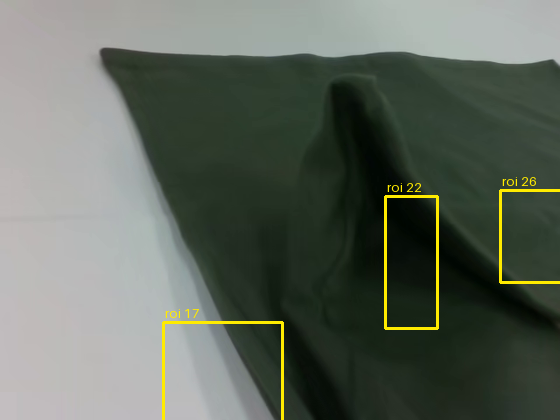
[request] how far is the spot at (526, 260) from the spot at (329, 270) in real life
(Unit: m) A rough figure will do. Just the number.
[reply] 0.13
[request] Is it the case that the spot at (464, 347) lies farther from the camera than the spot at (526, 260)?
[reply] no
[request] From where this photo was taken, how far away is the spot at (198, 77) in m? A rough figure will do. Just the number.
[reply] 0.42
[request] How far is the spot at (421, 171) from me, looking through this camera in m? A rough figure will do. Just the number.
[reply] 0.38
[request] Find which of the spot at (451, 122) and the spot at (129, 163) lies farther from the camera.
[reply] spot at (451, 122)
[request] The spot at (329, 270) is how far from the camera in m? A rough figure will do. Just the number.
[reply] 0.28
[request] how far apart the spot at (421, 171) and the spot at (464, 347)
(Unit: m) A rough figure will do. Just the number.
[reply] 0.15
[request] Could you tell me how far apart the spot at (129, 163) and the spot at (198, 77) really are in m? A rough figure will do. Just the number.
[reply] 0.13
